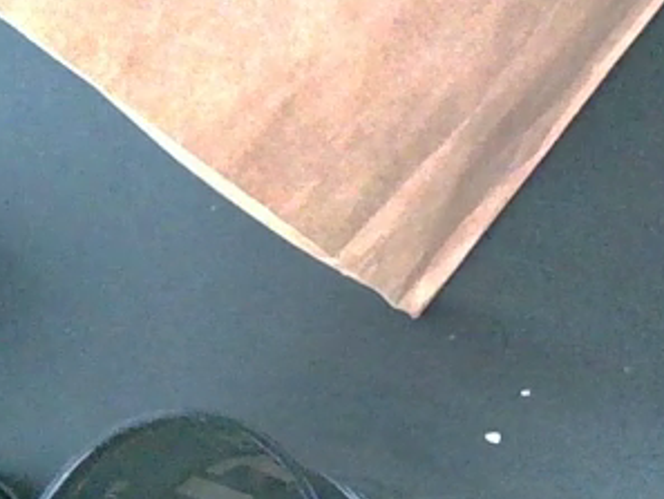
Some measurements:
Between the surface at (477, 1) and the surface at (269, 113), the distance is 6 cm.
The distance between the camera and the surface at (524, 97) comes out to 26 cm.
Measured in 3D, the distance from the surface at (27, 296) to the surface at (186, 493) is 16 cm.
